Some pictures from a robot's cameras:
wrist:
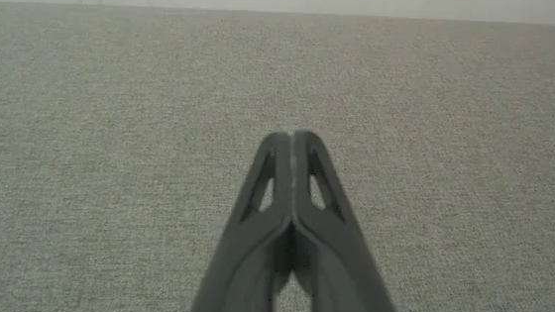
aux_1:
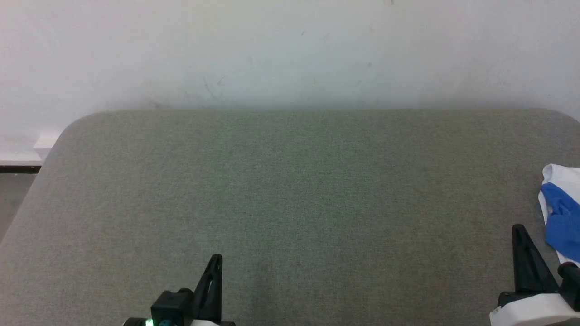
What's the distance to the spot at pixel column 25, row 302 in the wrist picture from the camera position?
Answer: ~232 mm
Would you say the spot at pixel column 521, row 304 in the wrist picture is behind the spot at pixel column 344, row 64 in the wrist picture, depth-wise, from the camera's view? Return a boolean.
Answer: False
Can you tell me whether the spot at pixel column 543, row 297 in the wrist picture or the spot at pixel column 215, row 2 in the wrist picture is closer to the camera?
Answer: The spot at pixel column 543, row 297 in the wrist picture
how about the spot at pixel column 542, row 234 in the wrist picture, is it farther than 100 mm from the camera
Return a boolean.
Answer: True
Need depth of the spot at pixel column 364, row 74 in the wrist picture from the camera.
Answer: ~371 mm
